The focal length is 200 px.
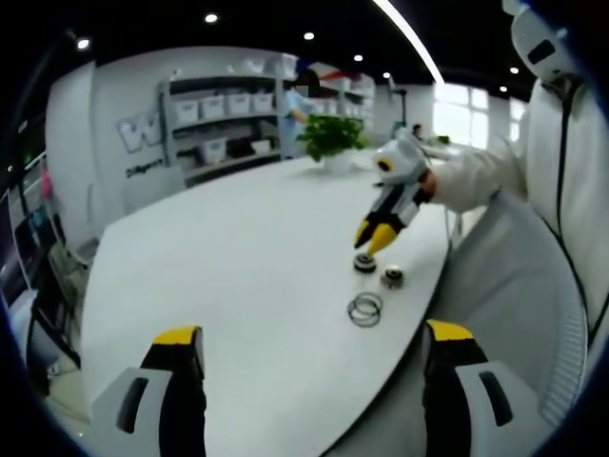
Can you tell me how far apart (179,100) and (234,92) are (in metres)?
0.782

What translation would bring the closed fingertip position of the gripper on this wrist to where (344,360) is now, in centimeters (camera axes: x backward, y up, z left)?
(-8.9, -9.3, -3.9)

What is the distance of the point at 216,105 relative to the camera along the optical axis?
1.723m

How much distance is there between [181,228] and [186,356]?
0.596 m

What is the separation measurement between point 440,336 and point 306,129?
986 mm

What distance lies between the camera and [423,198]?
276mm

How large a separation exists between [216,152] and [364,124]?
323.0 cm

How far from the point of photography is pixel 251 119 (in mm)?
2561

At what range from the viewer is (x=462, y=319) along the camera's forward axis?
177 mm

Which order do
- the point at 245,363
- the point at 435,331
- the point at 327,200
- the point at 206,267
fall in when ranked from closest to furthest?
the point at 435,331
the point at 245,363
the point at 206,267
the point at 327,200

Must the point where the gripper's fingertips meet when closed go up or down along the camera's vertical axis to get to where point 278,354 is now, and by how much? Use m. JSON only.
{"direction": "down", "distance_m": 0.092}

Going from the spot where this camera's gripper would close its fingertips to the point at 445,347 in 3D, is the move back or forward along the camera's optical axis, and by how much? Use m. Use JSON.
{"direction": "back", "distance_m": 0.048}

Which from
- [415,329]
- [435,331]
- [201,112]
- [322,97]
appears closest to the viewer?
[435,331]

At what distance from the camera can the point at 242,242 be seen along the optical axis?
1.486ft

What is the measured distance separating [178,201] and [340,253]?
0.814m

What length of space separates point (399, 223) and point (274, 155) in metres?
3.022

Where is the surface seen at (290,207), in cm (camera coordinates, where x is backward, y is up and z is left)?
(-62.4, 8.0, 5.9)

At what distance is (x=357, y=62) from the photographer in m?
3.427

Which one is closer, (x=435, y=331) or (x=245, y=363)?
(x=435, y=331)

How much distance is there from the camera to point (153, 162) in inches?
72.19

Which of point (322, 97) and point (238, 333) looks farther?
point (322, 97)

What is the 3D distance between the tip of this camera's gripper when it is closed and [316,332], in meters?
0.148

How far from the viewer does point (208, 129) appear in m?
2.190

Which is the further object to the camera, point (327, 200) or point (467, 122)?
point (467, 122)

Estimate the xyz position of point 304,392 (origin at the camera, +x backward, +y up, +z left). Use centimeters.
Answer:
(-17.1, -17.4, 0.5)

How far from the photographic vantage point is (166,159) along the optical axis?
1.949 m

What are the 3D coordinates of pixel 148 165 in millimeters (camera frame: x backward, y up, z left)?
(-1798, 831, 1969)
